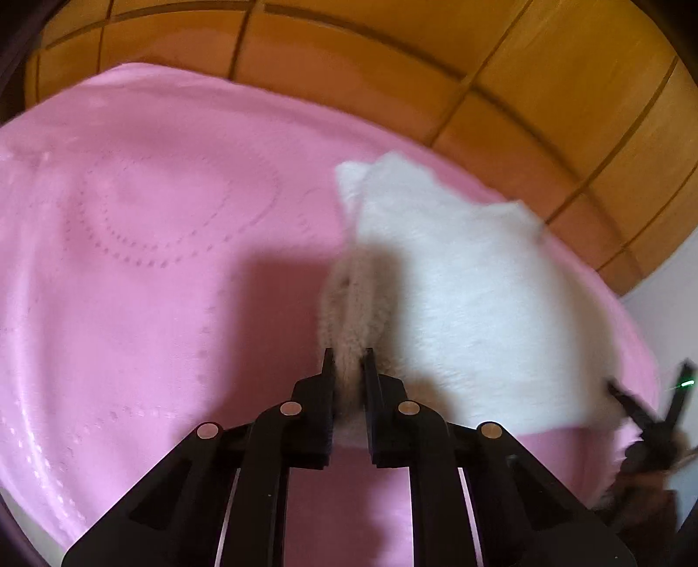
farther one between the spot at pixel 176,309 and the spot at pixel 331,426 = spot at pixel 176,309
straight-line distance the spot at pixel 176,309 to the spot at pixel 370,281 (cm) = 11.1
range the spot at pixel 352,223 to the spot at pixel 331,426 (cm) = 15.0
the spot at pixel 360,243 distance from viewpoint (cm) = 17.6
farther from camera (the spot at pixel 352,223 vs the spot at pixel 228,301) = spot at pixel 352,223
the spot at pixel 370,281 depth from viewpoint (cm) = 15.7
